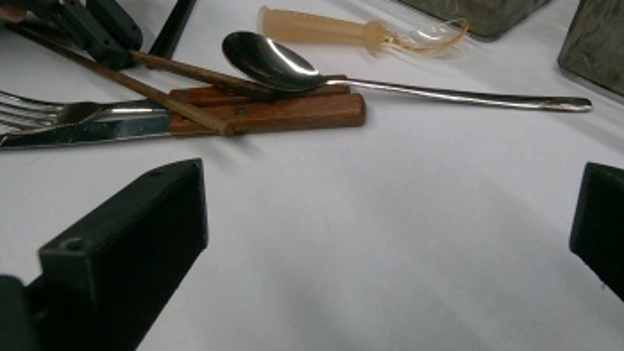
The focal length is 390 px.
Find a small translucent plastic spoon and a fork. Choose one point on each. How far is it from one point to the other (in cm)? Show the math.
Small translucent plastic spoon: pixel (286, 25), depth ≈ 23.8 cm
Fork: pixel (20, 111), depth ≈ 21.9 cm
Gap across the image ≈ 15.8 cm
Depth gap = 23.8 - 21.9 = 1.9 cm
Total distance = √(gap across the image² + depth gap²) = √(15.8² + 1.9²) = 15.9 cm
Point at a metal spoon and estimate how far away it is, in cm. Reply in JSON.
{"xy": [258, 56], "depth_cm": 19.1}
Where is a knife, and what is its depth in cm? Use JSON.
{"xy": [326, 108], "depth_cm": 19.0}
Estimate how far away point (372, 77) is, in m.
0.217
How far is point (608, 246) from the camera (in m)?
0.079
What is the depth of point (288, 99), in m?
0.196
